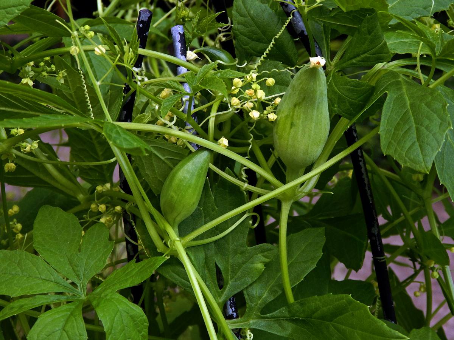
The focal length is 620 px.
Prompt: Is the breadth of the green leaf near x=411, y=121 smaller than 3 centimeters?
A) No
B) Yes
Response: A

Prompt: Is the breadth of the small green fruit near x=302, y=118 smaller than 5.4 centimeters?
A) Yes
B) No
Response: A

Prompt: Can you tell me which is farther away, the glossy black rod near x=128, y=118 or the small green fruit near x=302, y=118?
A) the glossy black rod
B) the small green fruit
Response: A

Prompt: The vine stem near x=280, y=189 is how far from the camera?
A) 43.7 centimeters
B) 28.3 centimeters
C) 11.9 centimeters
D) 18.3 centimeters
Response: A

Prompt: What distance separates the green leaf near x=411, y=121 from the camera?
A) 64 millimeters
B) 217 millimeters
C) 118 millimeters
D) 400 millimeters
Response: D

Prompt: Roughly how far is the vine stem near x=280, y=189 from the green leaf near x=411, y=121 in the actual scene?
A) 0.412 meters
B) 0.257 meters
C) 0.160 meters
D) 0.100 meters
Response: D

